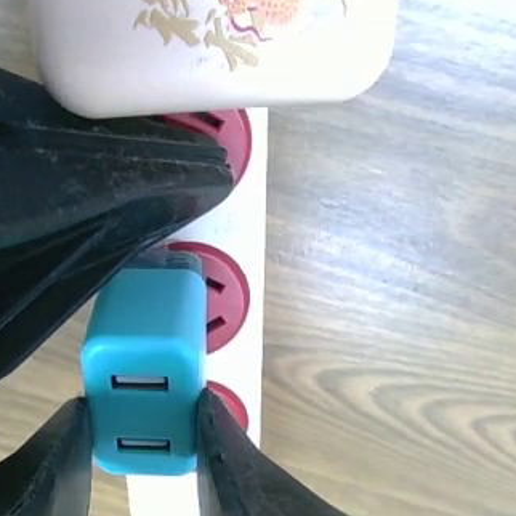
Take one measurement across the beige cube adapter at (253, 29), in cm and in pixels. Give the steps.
True size ≈ 5.6 cm
Opposite edges: (31, 29), (395, 29)
Size in pixels = 395 - 31 = 364 px
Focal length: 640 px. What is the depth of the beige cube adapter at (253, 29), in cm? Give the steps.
Depth = focal length · true size / size in pixels = 640 · 5.6 / 364 = 9.8 cm
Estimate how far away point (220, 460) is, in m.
0.10
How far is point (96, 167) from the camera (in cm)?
11.6
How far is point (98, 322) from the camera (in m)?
0.14
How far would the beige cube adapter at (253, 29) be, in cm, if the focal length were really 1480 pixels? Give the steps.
Depth = focal length · true size / size in pixels = 1480 · 5.6 / 364 = 22.8 cm
